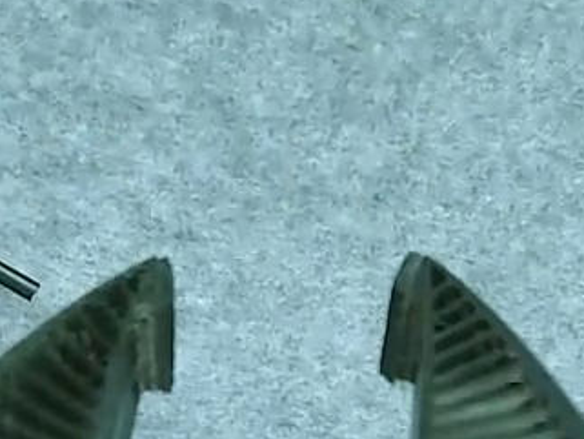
point x=197, y=226 z-depth	24.1 cm
estimated depth of point x=111, y=341	10.5 cm
line length point x=197, y=226 to point x=499, y=130	9.1 cm
direct distance point x=115, y=0–point x=111, y=341	13.1 cm
point x=246, y=434 camera depth	27.3 cm
point x=337, y=305 compared to point x=115, y=0, nearer	point x=115, y=0
point x=246, y=434 → point x=337, y=305 length	5.4 cm
point x=326, y=263 camera depth	25.0 cm
